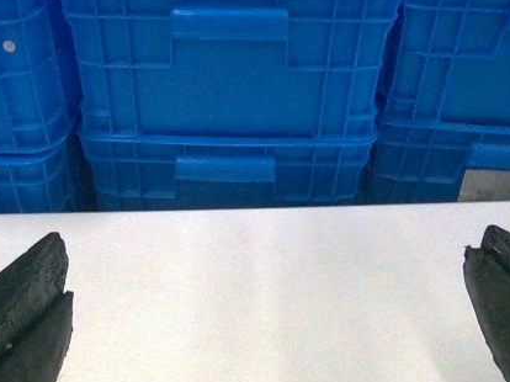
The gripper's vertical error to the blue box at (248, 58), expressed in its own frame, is 10.9 centimetres down.
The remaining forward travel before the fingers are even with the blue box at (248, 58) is 36.1 centimetres.
